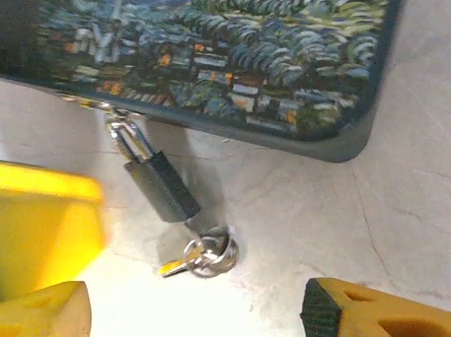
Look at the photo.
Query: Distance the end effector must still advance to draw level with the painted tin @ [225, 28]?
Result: 3.5 centimetres
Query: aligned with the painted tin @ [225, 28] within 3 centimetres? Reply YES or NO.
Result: NO
